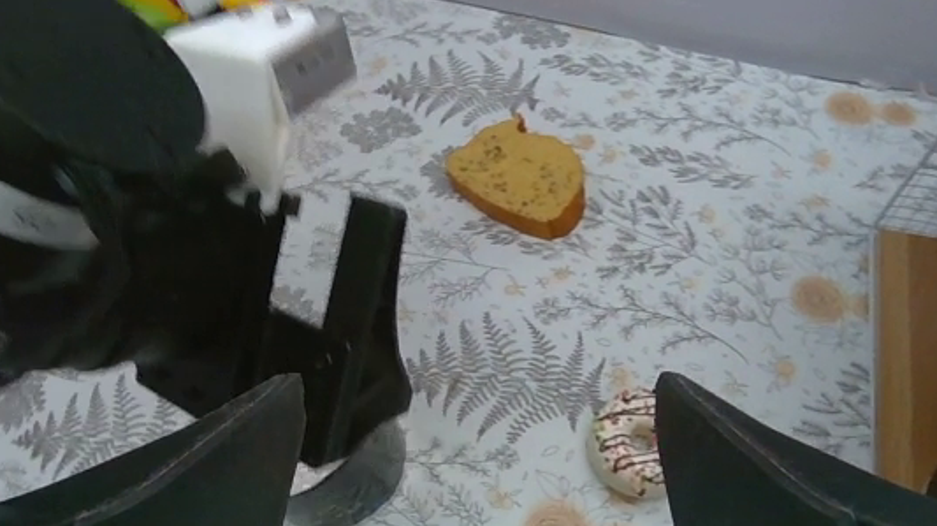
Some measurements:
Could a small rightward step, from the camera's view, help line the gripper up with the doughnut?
Yes
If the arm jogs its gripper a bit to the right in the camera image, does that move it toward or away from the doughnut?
Toward
